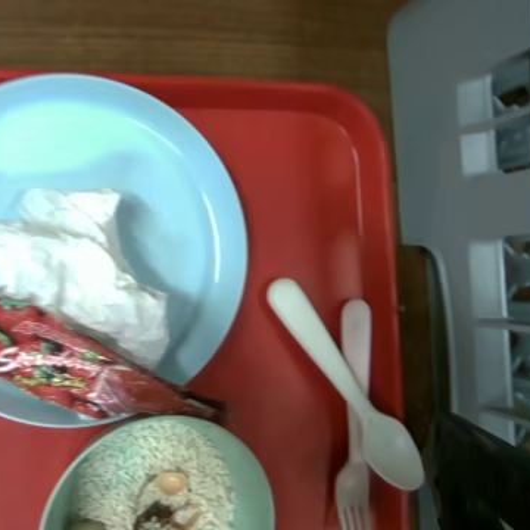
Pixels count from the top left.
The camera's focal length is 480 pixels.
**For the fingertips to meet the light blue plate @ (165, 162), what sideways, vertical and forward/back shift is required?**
left by 2 cm, up by 0 cm, forward by 21 cm

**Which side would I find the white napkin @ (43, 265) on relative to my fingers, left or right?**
left

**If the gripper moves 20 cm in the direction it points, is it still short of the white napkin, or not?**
no

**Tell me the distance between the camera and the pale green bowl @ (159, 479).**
27 cm

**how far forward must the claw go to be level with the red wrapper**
12 cm

